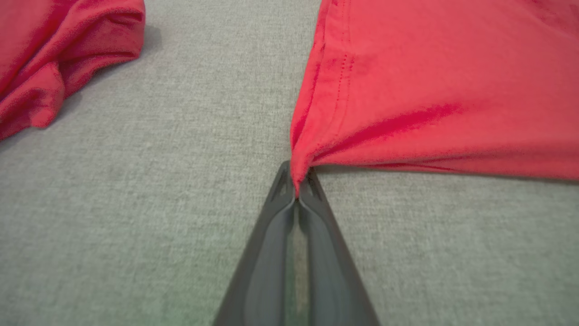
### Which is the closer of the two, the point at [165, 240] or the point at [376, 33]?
The point at [165, 240] is closer.

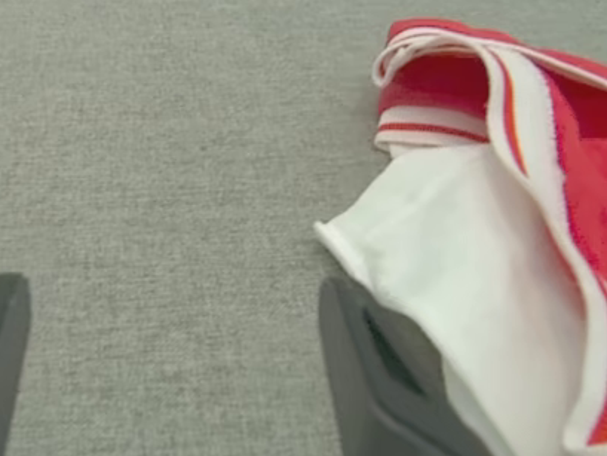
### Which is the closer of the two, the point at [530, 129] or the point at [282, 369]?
The point at [282, 369] is closer.

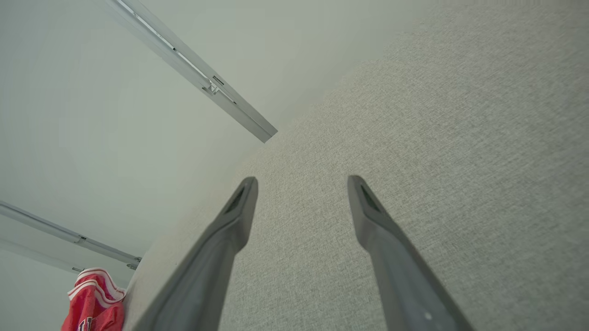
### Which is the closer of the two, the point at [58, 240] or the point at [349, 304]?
The point at [349, 304] is closer.

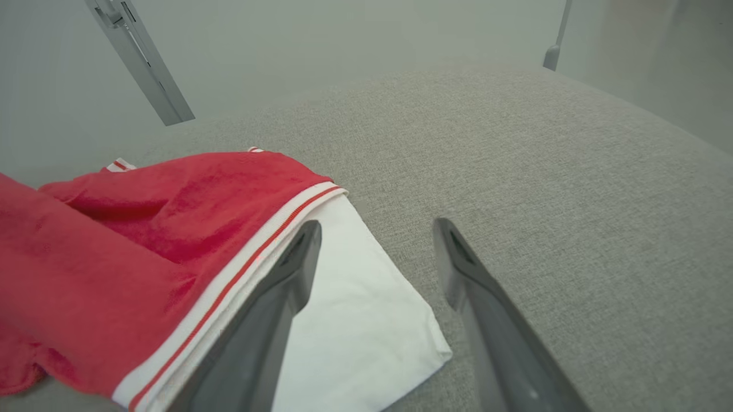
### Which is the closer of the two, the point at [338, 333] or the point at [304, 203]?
The point at [338, 333] is closer.

